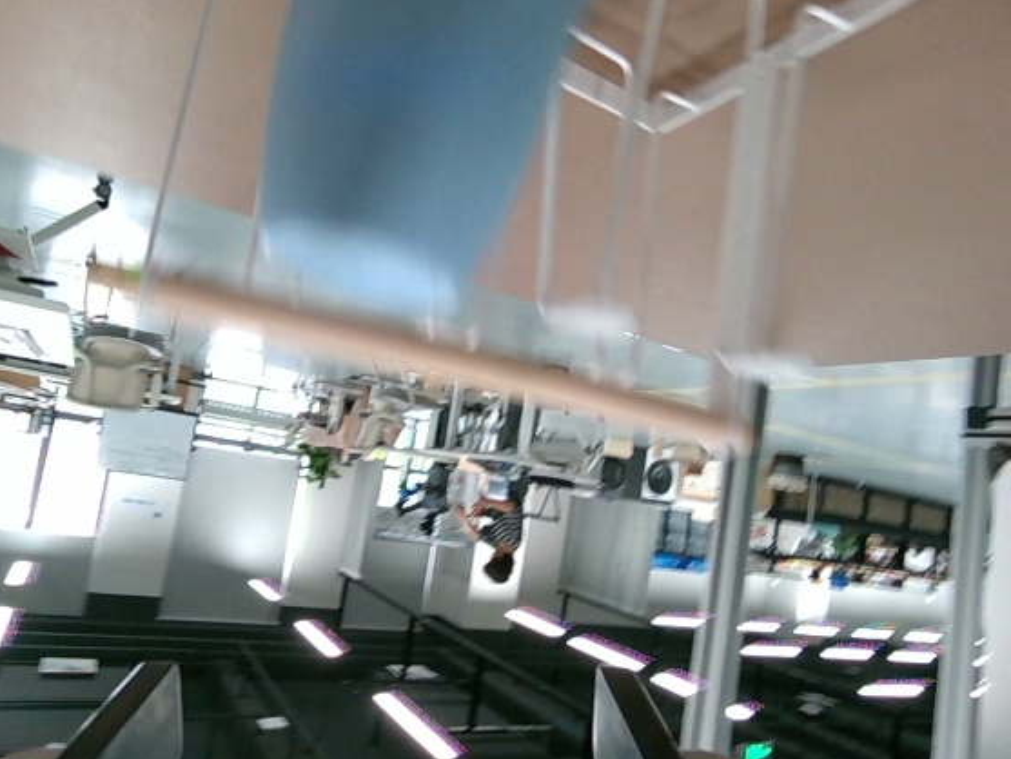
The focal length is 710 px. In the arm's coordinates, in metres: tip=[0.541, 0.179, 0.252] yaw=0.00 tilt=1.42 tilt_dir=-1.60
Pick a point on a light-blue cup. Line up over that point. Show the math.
Light-blue cup: pixel (414, 131)
Spot straight below the gripper: above the image
Offset right in the image ≈ -0.015 m
Offset up in the image ≈ -0.006 m
Image right, in the arm's axes = (cos(yaw), sin(yaw)) = (cos(0.00), sin(0.00)) = (1.000, 0.000)
Image up, in the arm's axes = (-sin(yaw), cos(yaw)) = (0.000, 1.000)
Move = offset right × image right + offset up × image up = -0.015 × (1.000, 0.000) + (-0.006) × (0.000, 1.000) = (-0.015, -0.006) m
Goal = tip + move = (0.541, 0.179) + (-0.015, -0.006) = (0.526, 0.173) m
Distance to move = √((-0.015)² + (-0.006)²) = 0.016 m
Lined up before the move (within 0.02 m)? 0.016 < 0.02, so yes
